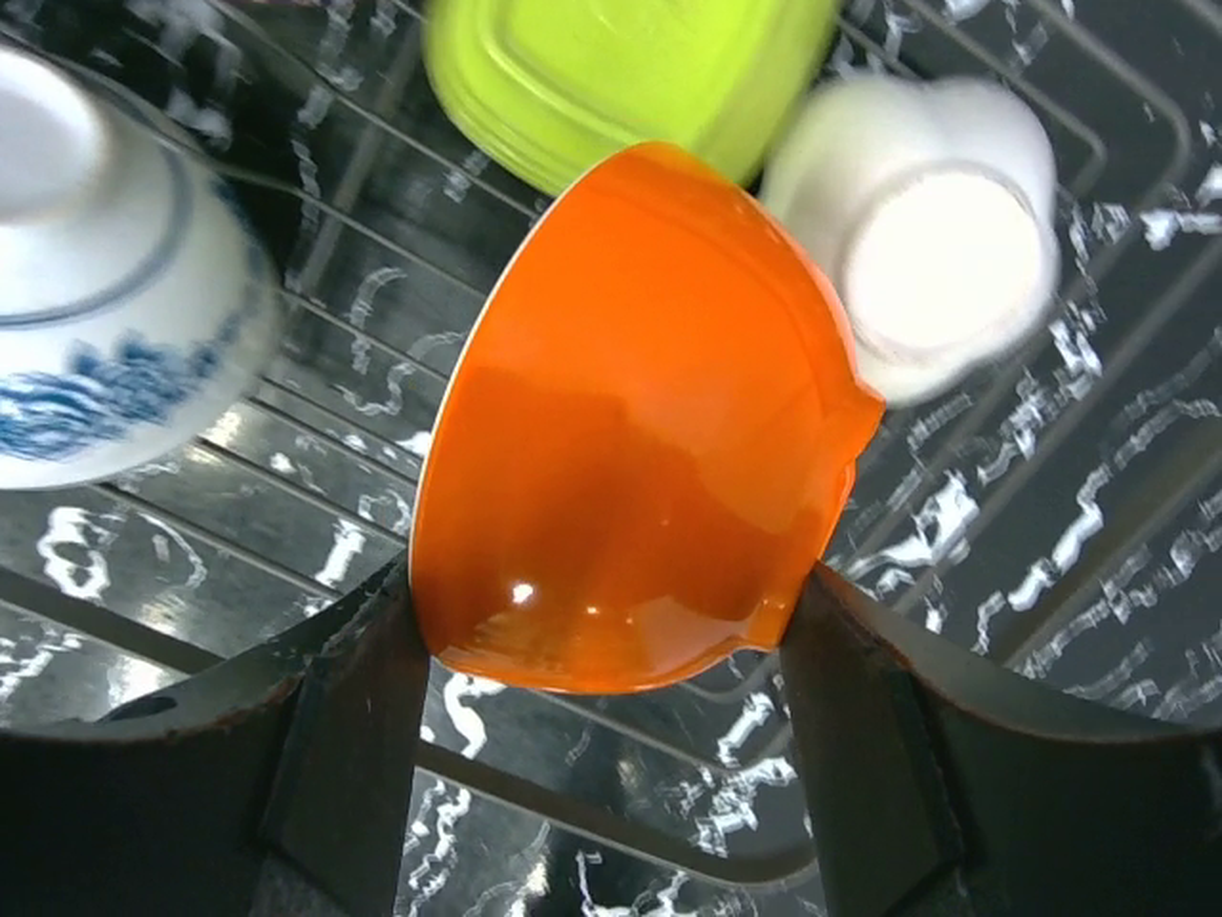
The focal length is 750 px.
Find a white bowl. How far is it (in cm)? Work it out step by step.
Location: (138, 277)
Endpoints: (141, 113), (141, 463)
Size in pixels = 463 − 113 = 350 px
Physical size ≈ 8.5 cm
Depth = focal length × physical size / size in pixels = 750 × 8.5 / 350 = 18.2 cm
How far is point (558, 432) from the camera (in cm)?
10.6
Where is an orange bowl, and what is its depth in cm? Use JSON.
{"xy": [659, 419], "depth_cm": 10.8}
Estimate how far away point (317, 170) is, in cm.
24.2
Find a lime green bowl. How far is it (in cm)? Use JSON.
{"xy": [554, 85], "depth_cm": 17.2}
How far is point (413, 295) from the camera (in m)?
0.258
